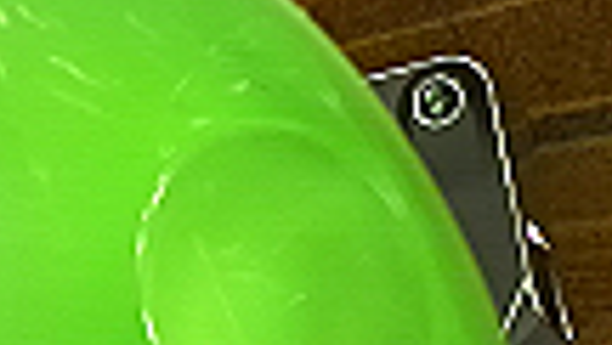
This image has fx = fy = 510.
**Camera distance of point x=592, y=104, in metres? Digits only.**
0.714

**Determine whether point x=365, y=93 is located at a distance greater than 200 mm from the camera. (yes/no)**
No.

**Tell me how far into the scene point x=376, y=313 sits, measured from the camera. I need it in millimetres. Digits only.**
157

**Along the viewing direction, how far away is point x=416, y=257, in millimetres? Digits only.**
150

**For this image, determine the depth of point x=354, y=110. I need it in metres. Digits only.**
0.111

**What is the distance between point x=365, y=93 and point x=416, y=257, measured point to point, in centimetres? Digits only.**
6.2

